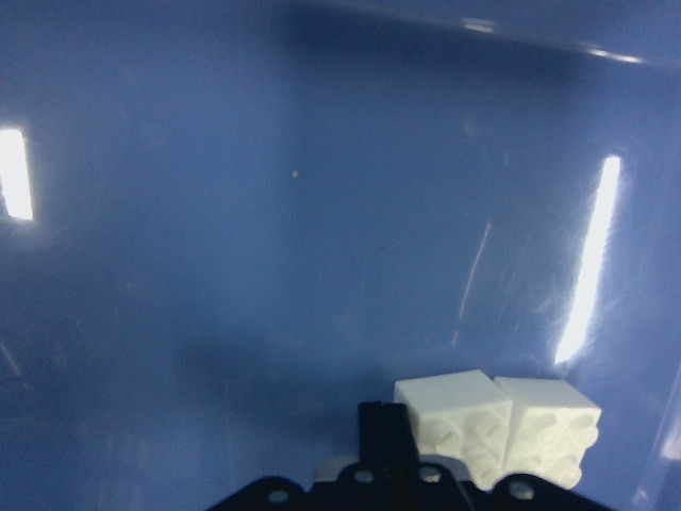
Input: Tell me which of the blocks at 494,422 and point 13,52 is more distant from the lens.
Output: The blocks at 494,422.
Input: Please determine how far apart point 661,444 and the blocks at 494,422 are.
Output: About 116 mm.
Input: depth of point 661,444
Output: About 215 mm.
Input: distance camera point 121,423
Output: About 137 mm.
